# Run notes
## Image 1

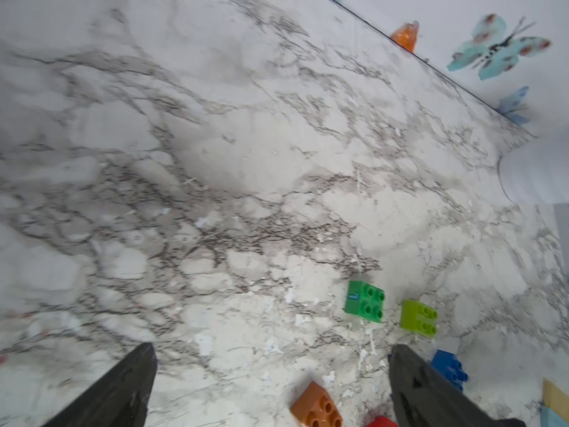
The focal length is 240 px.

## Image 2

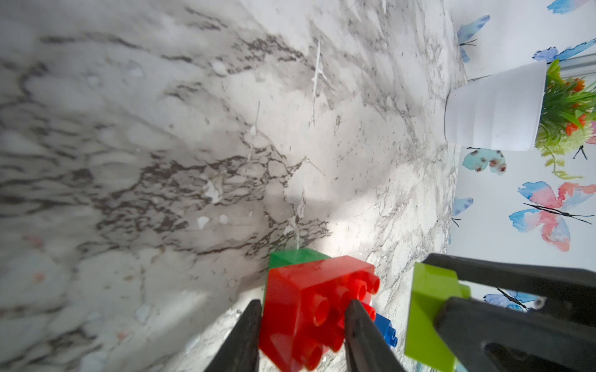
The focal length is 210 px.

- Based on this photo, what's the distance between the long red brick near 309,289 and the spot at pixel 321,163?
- 8.2cm.
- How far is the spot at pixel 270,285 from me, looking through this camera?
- 8.4cm.
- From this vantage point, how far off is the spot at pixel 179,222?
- 8.1cm.
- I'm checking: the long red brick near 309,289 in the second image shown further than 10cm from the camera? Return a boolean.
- False
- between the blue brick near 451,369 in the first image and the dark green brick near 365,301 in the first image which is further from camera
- The blue brick.
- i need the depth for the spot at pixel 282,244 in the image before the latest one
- 23.5cm.
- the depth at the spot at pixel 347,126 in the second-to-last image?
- 30.7cm.
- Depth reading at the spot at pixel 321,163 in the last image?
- 13.9cm.
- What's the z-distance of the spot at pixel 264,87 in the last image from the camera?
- 10.3cm.
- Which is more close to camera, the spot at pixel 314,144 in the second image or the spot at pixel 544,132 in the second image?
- The spot at pixel 314,144 in the second image.
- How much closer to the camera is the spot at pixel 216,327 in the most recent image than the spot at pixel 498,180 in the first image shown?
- 37.5cm.
